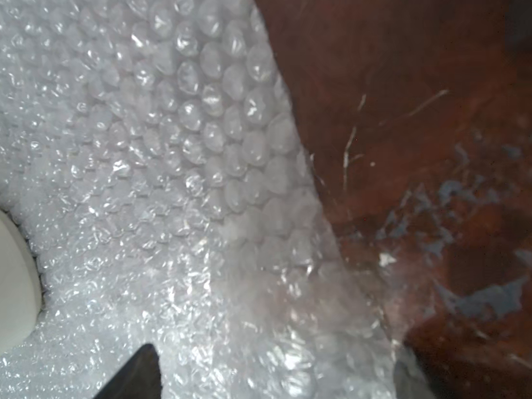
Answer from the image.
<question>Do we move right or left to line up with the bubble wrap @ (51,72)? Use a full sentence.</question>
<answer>To center on the bubble wrap @ (51,72), the arm must translate left.</answer>
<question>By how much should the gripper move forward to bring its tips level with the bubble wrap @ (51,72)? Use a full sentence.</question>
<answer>The approach depth from the fingertips to the bubble wrap @ (51,72) is about 7.6 cm.</answer>
